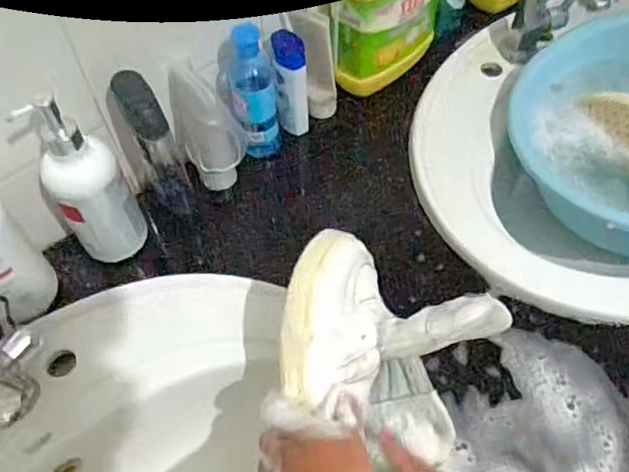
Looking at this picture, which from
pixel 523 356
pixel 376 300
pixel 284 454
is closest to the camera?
pixel 284 454

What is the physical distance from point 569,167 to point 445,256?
182 millimetres

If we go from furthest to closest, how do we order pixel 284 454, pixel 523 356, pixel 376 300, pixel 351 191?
1. pixel 351 191
2. pixel 523 356
3. pixel 376 300
4. pixel 284 454

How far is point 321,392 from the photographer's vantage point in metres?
0.454

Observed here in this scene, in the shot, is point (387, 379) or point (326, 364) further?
point (387, 379)

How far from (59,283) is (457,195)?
430mm

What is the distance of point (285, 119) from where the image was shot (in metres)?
0.688

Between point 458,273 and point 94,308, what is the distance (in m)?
0.363

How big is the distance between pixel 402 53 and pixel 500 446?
449 mm

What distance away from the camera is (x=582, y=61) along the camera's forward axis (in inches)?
29.76

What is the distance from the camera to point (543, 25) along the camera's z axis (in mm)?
714

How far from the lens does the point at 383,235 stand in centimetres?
65.0

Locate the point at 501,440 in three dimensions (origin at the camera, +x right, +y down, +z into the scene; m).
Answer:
(0.166, 0.182, 0.524)

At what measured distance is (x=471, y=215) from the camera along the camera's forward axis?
2.074 feet

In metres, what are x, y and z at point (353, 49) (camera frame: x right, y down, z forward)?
(0.045, -0.213, 0.672)

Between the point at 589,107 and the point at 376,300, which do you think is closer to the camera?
the point at 376,300

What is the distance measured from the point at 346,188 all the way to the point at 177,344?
26.7 cm

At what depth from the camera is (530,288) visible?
593 mm

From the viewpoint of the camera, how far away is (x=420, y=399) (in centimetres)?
49.0

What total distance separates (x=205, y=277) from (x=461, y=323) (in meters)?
0.268

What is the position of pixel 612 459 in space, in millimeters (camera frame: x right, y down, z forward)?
(258, 194, 511)

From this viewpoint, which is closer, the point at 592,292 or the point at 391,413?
the point at 391,413

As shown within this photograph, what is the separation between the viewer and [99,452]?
1.843 feet
